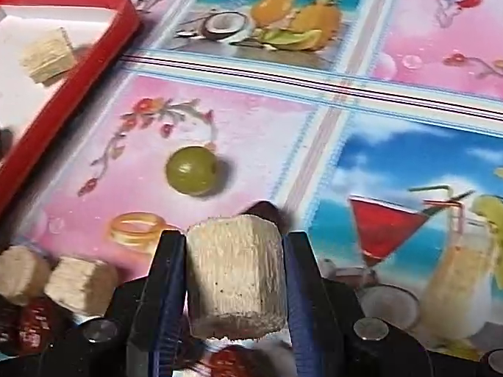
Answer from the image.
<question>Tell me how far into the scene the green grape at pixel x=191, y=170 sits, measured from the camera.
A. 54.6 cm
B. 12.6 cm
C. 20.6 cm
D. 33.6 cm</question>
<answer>C</answer>
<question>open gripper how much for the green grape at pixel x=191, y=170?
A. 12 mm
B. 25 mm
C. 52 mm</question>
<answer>B</answer>
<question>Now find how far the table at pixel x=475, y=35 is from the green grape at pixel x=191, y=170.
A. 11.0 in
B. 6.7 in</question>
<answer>B</answer>
